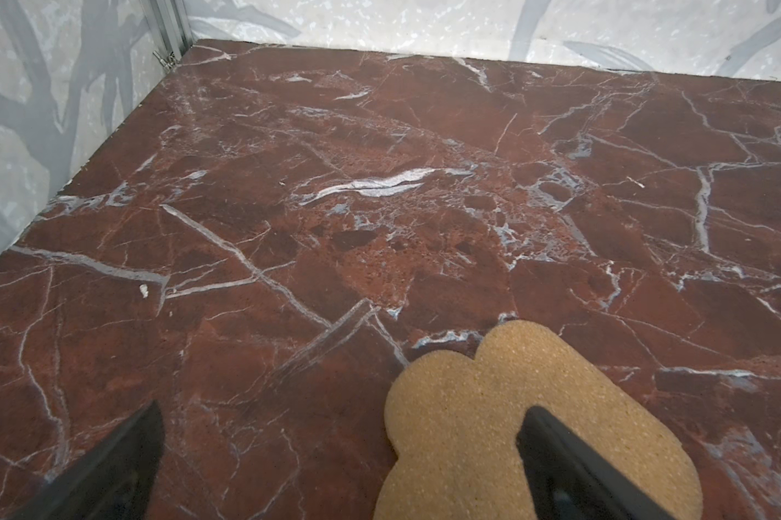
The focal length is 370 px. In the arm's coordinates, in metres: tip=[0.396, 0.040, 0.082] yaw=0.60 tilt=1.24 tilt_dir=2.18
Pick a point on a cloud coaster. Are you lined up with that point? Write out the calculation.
Cloud coaster: pixel (471, 403)
Spot straight below the gripper: (341, 494)
Gap right in the picture ≈ 0.057 m
Gap up in the picture ≈ 0.029 m
Picture right, in the arm's axes = (cos(yaw), sin(yaw)) = (cos(0.60), sin(0.60)) = (0.825, 0.565)
Picture up, in the arm's axes = (-sin(yaw), cos(yaw)) = (-0.565, 0.825)
Move = gap right × picture right + gap up × picture up = 0.057 × (0.825, 0.565) + 0.029 × (-0.565, 0.825) = (0.031, 0.056) m
Goal = tip + move = (0.396, 0.040) + (0.031, 0.056) = (0.427, 0.096) m
Length of the move = √(0.031² + 0.056²) = 0.064 m
Lined up (within 0.02 m)? 0.064 ≥ 0.02, so no
